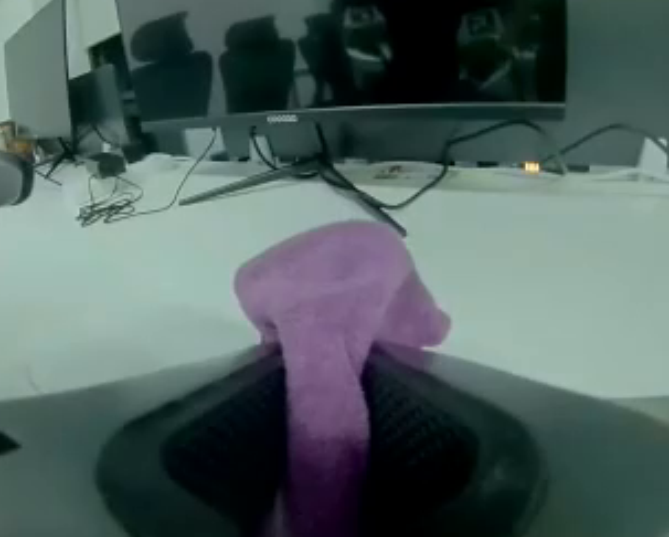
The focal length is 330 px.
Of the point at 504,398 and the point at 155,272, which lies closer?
the point at 504,398

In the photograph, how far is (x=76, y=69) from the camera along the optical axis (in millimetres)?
1004

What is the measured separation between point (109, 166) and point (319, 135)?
1.228ft

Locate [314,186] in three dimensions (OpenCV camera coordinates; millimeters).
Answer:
(-28, -113, 458)

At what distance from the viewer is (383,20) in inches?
10.00

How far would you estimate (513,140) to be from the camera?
395 mm

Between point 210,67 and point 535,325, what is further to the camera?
point 210,67

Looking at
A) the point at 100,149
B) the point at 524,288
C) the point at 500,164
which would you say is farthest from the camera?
the point at 100,149

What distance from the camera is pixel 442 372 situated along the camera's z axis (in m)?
0.09

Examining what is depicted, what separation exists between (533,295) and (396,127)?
32.2 cm

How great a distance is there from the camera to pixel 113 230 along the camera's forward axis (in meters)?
0.41

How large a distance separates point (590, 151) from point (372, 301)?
17.23 inches

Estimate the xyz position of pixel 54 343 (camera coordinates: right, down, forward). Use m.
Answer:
(-0.224, 0.074, 0.233)

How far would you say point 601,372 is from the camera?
0.17 meters

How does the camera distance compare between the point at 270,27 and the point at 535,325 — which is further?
the point at 270,27

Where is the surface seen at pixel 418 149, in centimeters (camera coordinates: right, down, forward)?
(12.5, -17.0, 45.8)

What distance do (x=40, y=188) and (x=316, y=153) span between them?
698mm

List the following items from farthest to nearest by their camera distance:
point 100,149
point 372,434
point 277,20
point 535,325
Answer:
point 100,149, point 277,20, point 535,325, point 372,434

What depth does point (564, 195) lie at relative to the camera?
1.128ft

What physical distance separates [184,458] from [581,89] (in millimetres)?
487

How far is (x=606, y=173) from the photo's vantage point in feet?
1.19

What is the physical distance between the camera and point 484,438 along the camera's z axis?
61 mm

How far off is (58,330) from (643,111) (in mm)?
667
